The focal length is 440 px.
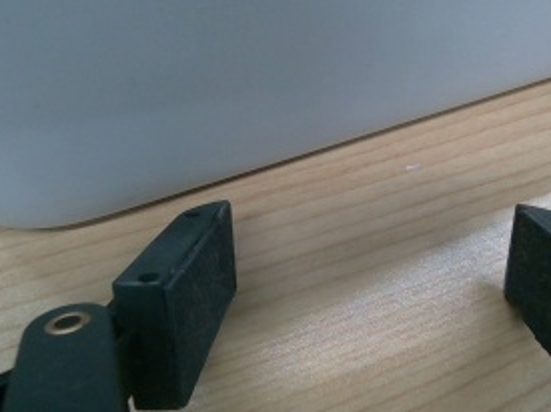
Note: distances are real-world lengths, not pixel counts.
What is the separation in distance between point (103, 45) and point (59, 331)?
0.150ft

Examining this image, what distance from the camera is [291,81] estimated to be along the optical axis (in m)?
0.09

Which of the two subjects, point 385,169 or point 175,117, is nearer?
point 175,117

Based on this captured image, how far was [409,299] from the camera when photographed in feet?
0.33

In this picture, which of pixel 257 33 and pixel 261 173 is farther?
pixel 261 173

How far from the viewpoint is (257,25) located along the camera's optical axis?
7.9 centimetres

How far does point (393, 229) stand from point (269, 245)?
0.107ft

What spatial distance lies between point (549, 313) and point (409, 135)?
0.223ft

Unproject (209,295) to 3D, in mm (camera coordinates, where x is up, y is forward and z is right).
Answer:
(-16, 80, -12)

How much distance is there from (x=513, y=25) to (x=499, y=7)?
10 millimetres

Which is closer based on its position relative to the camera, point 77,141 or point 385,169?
point 77,141

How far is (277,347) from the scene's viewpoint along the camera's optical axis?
10.0cm

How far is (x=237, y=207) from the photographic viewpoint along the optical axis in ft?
0.39

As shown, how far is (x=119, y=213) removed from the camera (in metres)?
0.12

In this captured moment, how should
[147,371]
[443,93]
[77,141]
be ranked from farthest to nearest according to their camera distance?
[443,93]
[77,141]
[147,371]

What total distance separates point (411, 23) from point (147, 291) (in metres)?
0.07

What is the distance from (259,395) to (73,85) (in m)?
0.07

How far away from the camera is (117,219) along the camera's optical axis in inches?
4.78

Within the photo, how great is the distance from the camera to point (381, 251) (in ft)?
0.36

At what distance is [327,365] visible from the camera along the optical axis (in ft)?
0.32

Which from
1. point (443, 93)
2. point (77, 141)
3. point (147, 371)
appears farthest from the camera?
point (443, 93)

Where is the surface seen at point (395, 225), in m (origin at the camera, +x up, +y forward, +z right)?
(-0.005, 0.112, 0.032)

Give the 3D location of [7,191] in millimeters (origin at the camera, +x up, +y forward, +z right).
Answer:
(3, 102, -58)
